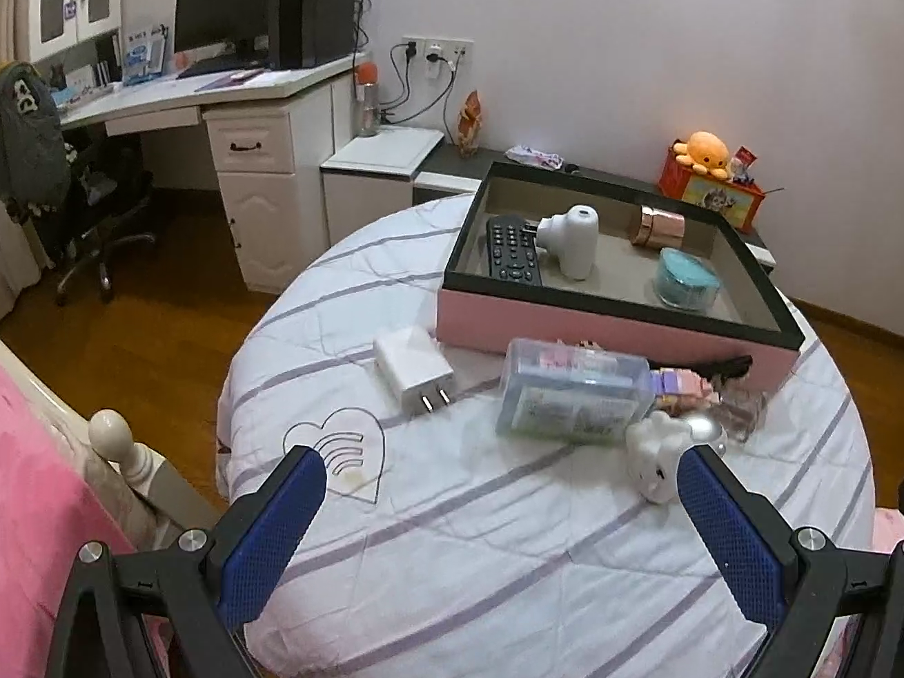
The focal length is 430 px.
Would cropping away the right half of this picture keep the part of the pink box at (613, 309) in view?

No

If the robot collected items in top-down order as shown in the photo, which of the white charger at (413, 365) or the black remote would be collected later?

The white charger

Does the part of the pink box at (613, 309) lie within pixel columns 0 to width / 2?

No

Reading the picture downward from its upper edge, which comes last, the black remote or the white charger?

The white charger

